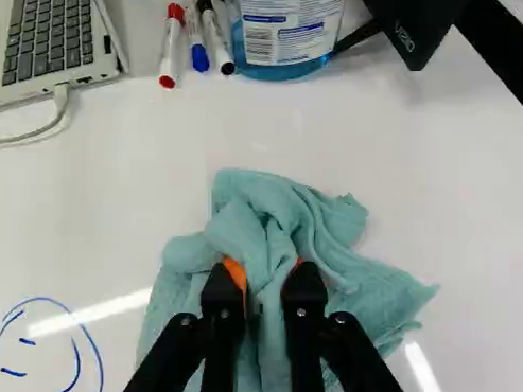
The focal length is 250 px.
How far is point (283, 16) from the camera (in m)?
0.214
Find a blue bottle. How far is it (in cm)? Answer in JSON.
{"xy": [286, 12], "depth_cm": 21.1}
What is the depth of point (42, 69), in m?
0.273
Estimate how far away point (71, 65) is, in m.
0.272
